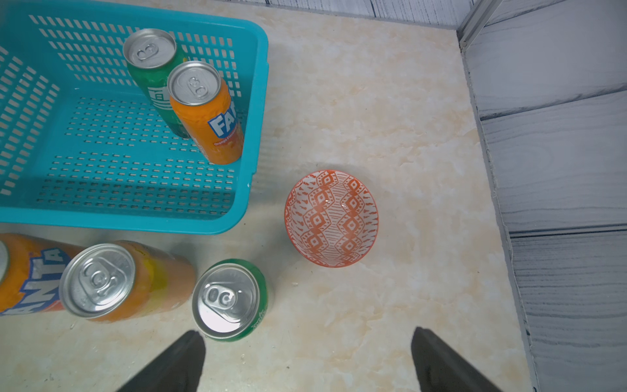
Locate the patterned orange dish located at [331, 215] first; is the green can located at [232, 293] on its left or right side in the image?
left
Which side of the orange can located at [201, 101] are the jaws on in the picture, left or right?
right
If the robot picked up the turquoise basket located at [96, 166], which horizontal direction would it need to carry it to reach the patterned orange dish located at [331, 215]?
right
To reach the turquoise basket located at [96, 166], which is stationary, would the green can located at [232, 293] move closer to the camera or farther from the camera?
farther
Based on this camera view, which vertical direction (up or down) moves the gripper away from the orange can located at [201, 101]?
down
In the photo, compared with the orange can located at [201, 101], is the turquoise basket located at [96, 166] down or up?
down
